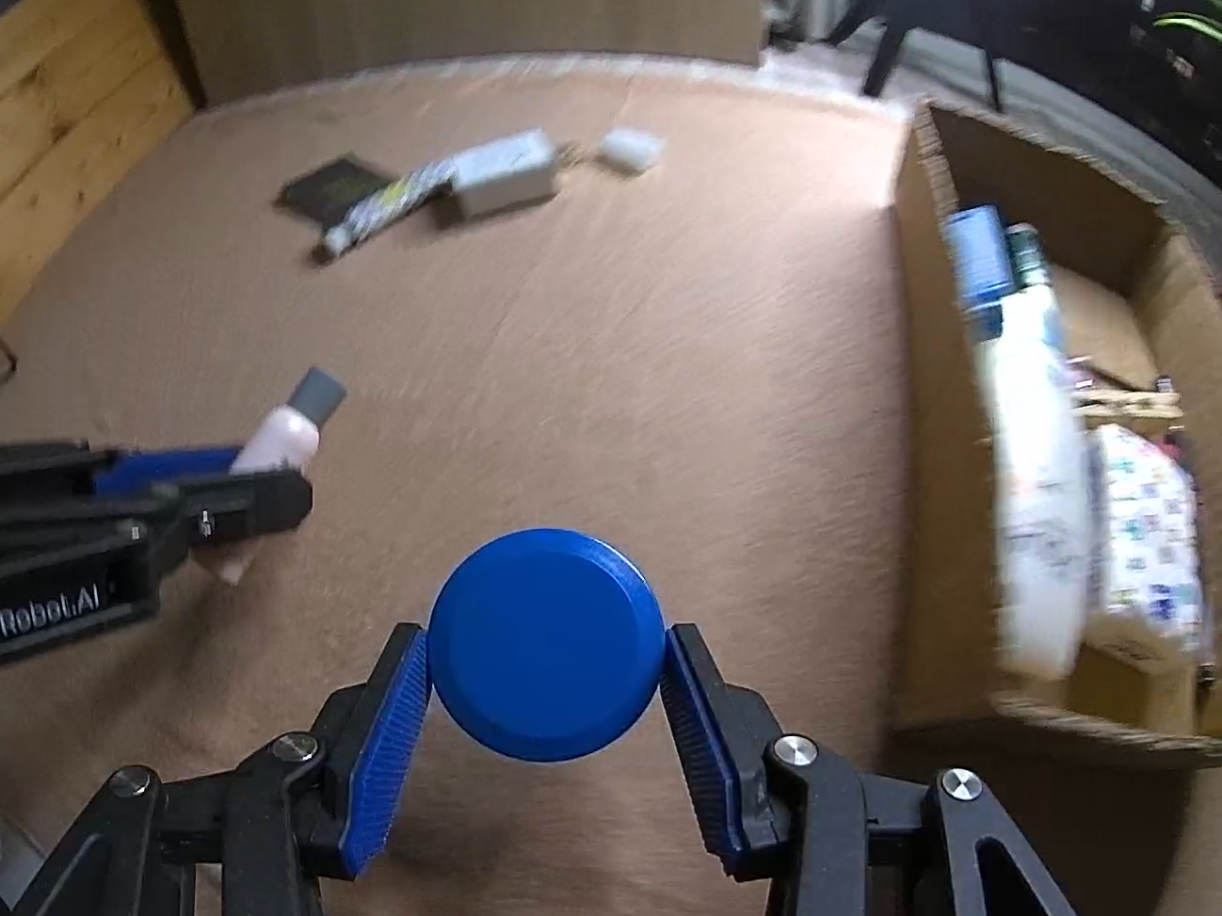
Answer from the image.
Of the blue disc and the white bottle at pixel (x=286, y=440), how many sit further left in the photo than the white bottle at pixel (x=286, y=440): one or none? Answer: none
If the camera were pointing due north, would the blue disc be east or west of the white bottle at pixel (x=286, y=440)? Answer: east
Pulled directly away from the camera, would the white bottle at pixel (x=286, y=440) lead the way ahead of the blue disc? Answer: yes
